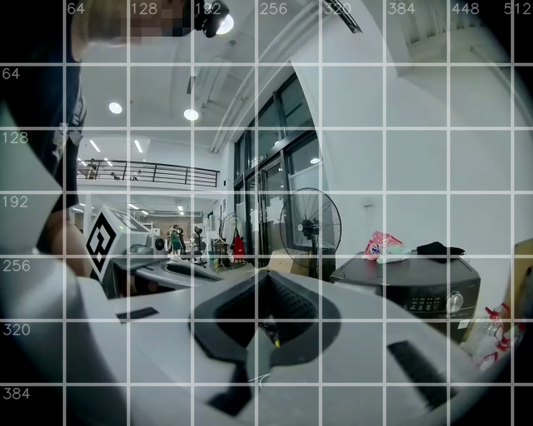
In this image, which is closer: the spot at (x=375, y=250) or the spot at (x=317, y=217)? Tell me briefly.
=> The spot at (x=375, y=250) is in front.
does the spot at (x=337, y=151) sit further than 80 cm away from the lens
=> yes
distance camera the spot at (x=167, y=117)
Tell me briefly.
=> The spot at (x=167, y=117) sits about 321 cm away.
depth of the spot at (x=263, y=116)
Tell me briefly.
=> Estimated at 326 cm.
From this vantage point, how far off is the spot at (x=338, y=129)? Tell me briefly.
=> Close to 115 cm.
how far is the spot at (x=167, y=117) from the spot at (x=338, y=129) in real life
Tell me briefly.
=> 551 cm or so.
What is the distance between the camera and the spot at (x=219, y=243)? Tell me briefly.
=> The spot at (x=219, y=243) sits about 333 cm away.
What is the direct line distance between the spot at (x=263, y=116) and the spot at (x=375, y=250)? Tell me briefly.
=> 417 cm or so.
